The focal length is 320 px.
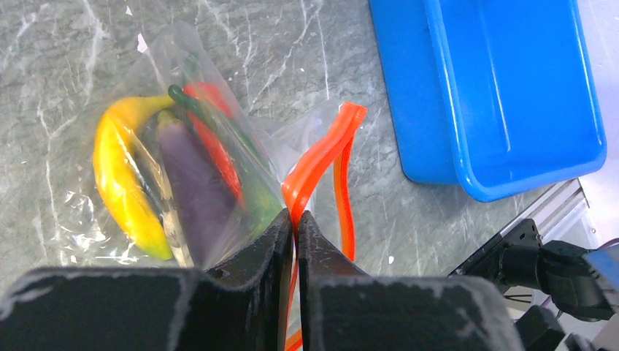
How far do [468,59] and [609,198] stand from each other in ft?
1.319

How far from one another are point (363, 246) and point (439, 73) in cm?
22.3

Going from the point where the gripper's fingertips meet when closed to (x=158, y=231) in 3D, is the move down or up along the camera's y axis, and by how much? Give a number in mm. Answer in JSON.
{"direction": "down", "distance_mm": 29}

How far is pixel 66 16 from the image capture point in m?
0.294

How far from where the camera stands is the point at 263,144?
361 millimetres

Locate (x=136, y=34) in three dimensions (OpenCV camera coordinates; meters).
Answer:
(-0.175, -0.145, 0.318)

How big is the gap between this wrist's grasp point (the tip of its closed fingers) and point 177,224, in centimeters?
16.8

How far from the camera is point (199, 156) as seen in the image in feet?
0.948

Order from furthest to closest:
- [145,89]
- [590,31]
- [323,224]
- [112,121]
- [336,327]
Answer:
1. [590,31]
2. [323,224]
3. [145,89]
4. [112,121]
5. [336,327]

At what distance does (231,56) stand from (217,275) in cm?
33.4

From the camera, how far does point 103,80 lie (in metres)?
0.302

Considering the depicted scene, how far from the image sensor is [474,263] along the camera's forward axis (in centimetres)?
48.6

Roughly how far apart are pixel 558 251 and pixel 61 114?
1.990 ft

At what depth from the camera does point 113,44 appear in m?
0.309

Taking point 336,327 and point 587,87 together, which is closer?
point 336,327

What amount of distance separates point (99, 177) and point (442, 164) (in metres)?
0.345

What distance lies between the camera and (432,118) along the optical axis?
36.5 centimetres

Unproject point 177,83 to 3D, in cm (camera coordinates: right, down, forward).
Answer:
(-13.9, -9.8, 33.0)

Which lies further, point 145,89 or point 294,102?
point 294,102

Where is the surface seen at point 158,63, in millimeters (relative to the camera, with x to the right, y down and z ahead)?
(-156, -118, 325)

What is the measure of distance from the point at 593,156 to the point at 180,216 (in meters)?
0.549

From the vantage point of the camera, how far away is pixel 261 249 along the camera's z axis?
0.094 meters

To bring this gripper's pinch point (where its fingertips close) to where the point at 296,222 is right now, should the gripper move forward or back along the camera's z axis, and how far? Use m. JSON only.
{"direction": "back", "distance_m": 0.019}

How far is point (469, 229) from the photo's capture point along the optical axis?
0.493 m

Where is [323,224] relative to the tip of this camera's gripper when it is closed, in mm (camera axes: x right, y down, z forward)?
(24, 39, 235)

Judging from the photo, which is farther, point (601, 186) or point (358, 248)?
point (601, 186)

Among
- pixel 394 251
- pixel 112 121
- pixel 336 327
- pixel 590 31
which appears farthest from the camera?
pixel 590 31
